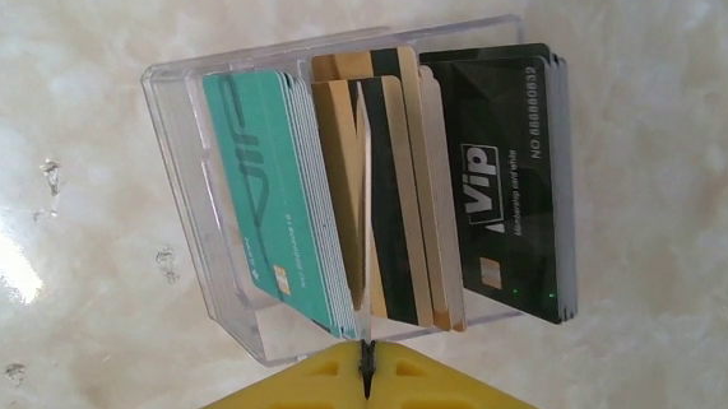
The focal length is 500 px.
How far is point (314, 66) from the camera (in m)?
0.153
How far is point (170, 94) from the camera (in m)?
0.184
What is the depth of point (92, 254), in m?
0.191
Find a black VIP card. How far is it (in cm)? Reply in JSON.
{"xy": [495, 87], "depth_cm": 15.2}
